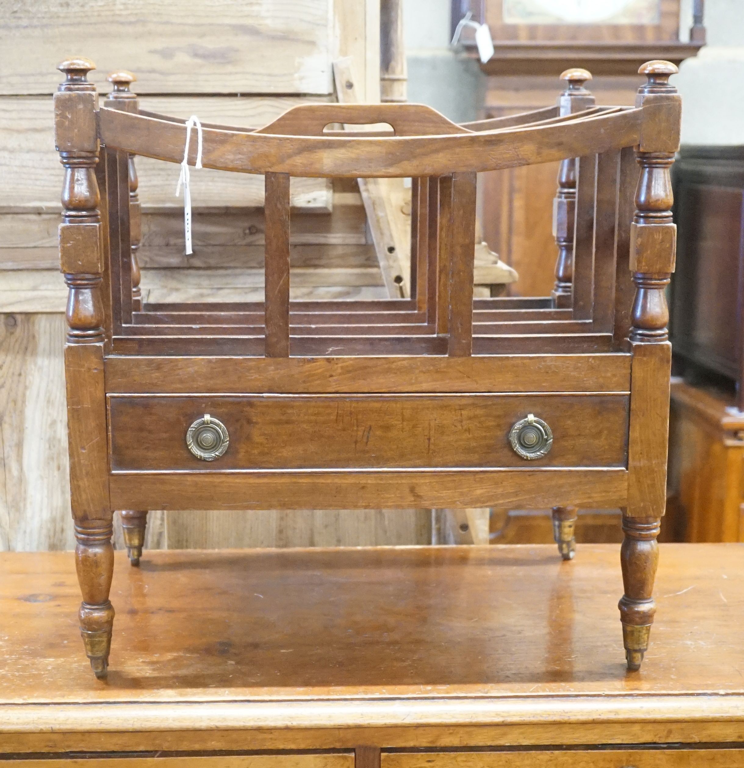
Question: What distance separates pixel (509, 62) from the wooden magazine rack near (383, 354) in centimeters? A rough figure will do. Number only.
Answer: 72

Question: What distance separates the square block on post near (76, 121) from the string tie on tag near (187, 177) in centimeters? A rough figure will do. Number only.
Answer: 10

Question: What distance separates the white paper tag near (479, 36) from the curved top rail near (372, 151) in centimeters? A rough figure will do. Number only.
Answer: 60

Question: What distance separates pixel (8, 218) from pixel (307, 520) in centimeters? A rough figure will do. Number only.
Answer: 49

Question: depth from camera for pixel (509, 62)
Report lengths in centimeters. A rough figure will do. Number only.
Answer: 183

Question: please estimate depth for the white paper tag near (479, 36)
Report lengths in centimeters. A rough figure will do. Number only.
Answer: 171

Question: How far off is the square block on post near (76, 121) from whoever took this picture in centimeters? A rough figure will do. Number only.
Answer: 116

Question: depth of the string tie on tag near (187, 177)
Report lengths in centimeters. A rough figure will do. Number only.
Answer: 122

